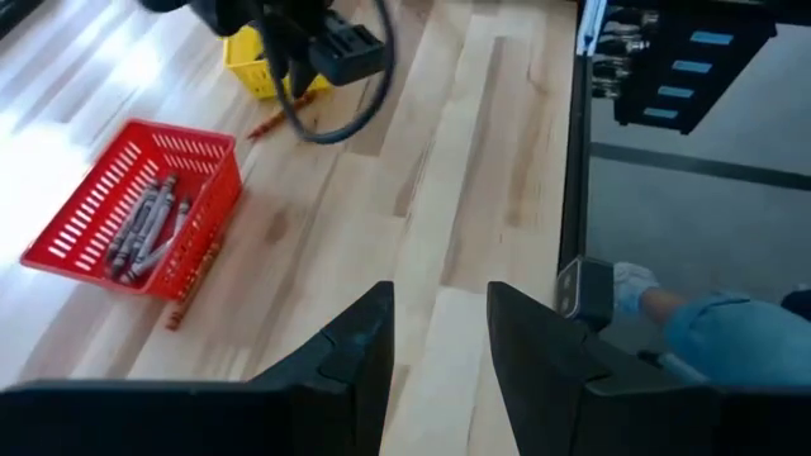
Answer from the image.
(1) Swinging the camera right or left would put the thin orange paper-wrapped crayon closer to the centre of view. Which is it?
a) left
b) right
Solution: a
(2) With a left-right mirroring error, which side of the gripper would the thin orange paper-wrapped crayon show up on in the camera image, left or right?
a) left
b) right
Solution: b
